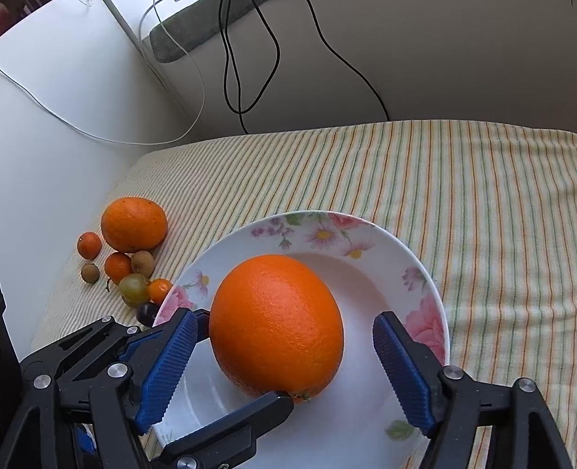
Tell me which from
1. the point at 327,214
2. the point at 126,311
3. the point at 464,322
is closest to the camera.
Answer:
the point at 464,322

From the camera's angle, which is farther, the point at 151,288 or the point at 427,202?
the point at 151,288

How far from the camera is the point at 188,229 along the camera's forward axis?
0.275 metres

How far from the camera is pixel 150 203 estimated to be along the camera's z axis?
0.264m

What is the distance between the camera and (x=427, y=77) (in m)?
0.308

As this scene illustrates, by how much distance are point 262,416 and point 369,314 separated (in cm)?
8.2

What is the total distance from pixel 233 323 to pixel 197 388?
3.13 inches

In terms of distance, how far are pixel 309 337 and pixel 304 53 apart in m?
0.377

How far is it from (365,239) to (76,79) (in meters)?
0.527

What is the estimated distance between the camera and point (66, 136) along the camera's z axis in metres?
0.348

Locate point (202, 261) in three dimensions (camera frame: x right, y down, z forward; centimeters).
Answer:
(-6.1, 1.9, 19.5)

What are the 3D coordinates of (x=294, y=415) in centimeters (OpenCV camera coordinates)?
(0.4, 9.9, 13.2)

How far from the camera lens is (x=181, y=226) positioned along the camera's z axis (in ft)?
0.931

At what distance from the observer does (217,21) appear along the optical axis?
13.35 inches

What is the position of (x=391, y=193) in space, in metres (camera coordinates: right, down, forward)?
(0.079, -0.032, 0.206)

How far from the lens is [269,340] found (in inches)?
4.11

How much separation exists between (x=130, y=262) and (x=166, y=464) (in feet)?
0.786

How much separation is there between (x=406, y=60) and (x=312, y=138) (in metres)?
0.185

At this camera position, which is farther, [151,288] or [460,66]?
[460,66]

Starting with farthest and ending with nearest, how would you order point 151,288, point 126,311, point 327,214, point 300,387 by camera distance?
point 126,311
point 151,288
point 327,214
point 300,387

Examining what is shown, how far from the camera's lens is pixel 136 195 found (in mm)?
381

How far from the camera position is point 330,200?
8.90 inches

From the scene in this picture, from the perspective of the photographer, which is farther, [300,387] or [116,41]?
[116,41]
